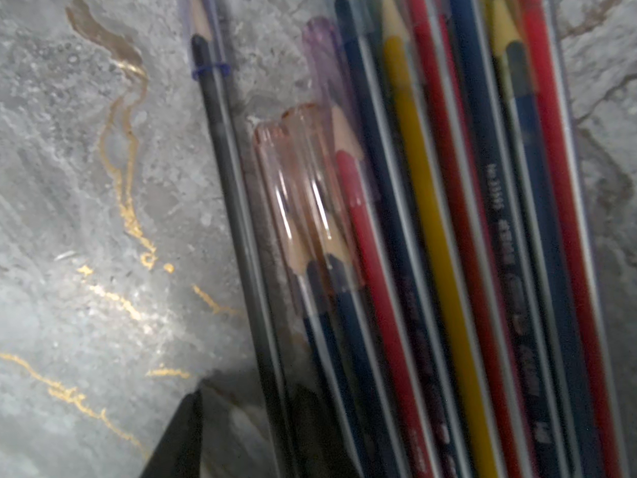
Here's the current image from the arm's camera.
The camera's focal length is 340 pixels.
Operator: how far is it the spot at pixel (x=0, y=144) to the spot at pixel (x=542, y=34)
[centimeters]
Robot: 14.9 centimeters
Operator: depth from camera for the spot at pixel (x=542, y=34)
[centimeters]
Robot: 9.9 centimeters
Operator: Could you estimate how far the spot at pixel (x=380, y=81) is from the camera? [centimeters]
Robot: 9.4 centimeters
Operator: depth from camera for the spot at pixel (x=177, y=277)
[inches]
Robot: 3.6 inches
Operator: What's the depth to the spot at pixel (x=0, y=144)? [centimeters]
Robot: 8.1 centimeters
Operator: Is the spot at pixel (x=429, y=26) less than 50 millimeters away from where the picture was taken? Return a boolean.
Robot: False
